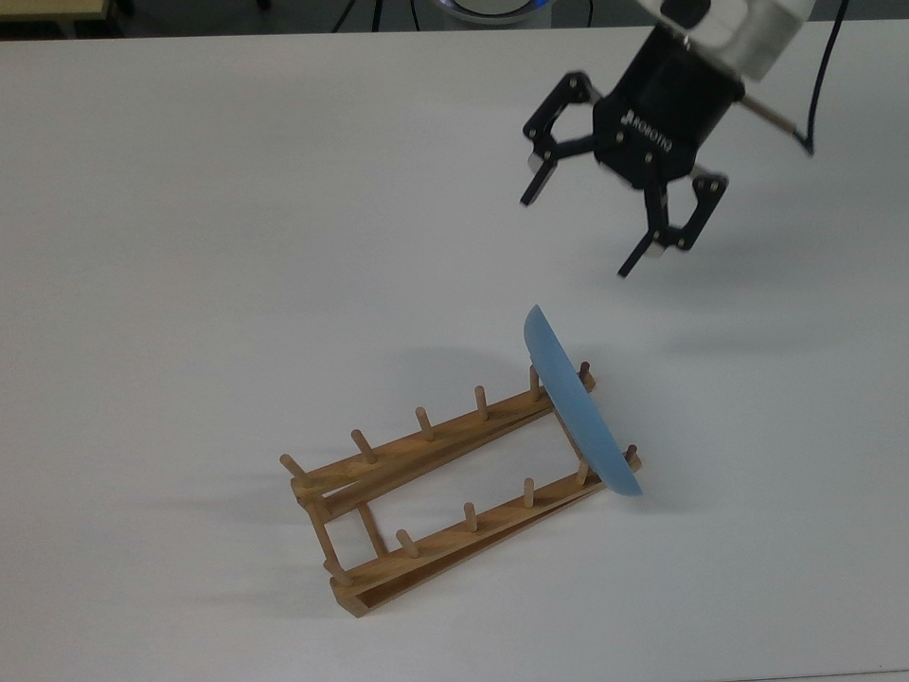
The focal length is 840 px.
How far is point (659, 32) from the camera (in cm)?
56.5
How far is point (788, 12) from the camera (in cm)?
53.6
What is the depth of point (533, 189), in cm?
63.3
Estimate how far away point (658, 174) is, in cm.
60.0
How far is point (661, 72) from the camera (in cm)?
56.1
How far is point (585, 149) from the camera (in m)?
0.608
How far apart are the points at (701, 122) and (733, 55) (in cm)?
5.0
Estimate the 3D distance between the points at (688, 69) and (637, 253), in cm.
13.8
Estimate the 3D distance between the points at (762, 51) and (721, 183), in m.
0.095
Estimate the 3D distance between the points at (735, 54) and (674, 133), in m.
0.064
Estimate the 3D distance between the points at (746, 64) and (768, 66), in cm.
2.6
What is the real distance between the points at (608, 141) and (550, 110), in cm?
4.9
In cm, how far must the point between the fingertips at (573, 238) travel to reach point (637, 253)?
5.4
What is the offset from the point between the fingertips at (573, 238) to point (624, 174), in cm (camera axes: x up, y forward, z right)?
4.2, -3.6, 3.7
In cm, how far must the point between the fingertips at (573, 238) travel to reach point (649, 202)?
7.1
